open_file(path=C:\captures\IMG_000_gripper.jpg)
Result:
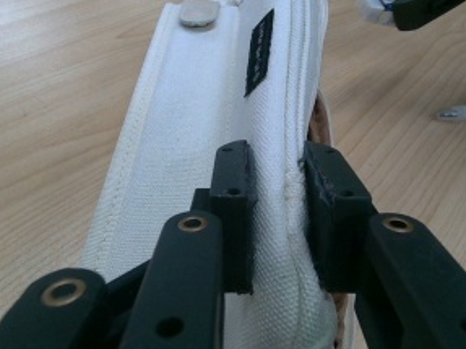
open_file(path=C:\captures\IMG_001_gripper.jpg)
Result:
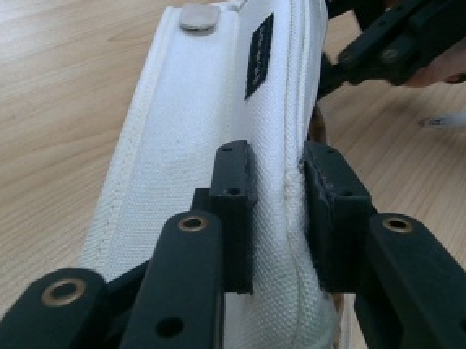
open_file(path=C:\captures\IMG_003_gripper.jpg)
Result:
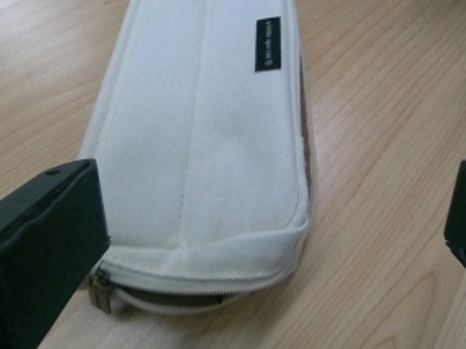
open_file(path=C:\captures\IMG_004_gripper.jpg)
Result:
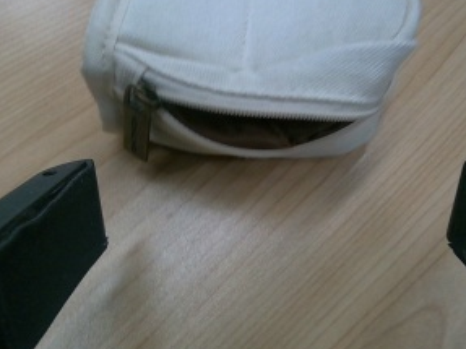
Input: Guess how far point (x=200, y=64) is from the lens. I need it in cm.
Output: 10
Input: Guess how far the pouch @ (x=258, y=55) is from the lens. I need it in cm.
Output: 10
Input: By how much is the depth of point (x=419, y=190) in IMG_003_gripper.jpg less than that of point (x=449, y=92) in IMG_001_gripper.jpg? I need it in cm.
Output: 11
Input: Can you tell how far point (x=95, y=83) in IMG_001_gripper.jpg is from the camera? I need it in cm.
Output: 22
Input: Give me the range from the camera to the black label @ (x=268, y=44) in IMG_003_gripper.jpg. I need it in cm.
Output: 17
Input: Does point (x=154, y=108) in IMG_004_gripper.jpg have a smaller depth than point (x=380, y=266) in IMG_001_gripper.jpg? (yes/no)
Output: no
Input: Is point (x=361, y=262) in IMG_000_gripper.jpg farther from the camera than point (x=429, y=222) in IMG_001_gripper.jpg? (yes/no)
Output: no
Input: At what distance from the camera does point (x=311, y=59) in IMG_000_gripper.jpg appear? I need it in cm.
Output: 14
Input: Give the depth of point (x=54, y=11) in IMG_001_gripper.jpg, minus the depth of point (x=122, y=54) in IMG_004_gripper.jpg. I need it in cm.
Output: 15
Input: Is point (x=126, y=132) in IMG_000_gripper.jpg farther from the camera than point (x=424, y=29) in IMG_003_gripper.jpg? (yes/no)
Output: no
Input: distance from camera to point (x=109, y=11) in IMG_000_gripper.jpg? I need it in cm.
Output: 26
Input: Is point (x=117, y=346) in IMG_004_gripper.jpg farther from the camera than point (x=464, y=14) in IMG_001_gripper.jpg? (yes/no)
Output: no
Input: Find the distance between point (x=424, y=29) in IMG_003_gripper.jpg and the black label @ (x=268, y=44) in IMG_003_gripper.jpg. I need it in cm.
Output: 17
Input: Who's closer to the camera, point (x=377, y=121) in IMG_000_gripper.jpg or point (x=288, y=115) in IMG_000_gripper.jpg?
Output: point (x=288, y=115) in IMG_000_gripper.jpg
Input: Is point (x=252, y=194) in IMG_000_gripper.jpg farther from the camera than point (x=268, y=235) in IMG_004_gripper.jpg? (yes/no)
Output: no
